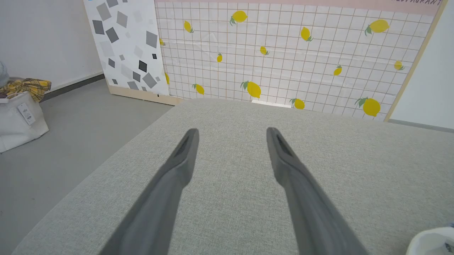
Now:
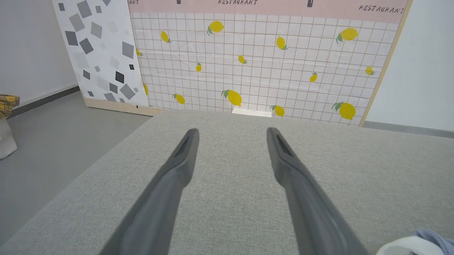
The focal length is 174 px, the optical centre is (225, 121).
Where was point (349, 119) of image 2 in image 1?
[373, 116]
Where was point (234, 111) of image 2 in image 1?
[252, 103]
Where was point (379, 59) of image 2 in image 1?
[410, 54]
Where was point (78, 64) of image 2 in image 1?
[104, 52]
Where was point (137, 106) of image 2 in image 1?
[158, 94]
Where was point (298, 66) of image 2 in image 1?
[322, 58]
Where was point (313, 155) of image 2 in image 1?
[338, 147]
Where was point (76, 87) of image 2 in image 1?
[102, 74]
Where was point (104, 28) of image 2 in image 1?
[129, 17]
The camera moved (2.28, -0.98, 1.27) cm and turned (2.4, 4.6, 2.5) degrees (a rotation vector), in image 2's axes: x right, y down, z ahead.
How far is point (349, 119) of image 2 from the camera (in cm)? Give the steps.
Same point in image 1: (373, 116)
Lens distortion: small
Corrected for the turn = (373, 116) rotated by (-2.4, -4.6, -2.5) degrees = (350, 118)
Disparity in x = 350 - 349 = 1 px, too small to triangulate
Estimated depth: about 90.0 cm
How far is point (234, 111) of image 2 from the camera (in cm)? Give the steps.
Same point in image 1: (252, 103)
Lens distortion: small
Corrected for the turn = (252, 103) rotated by (-2.4, -4.6, -2.5) degrees = (237, 110)
Disparity in x = 237 - 234 = 3 px, too small to triangulate
Estimated depth: about 99.8 cm
